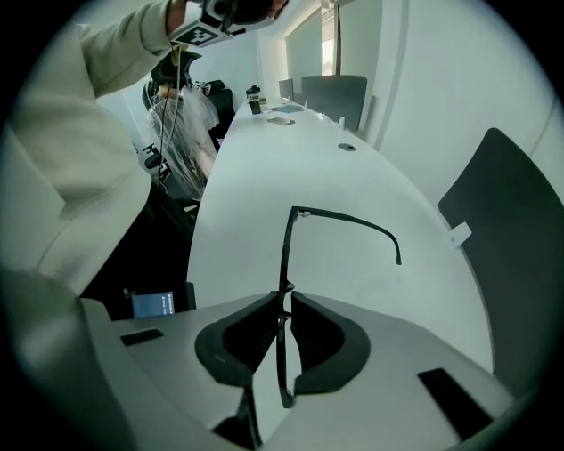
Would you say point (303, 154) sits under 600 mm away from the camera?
yes
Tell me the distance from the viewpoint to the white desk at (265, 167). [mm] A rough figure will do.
353 mm
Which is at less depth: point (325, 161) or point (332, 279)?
point (332, 279)
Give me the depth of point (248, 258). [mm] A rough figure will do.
211 mm
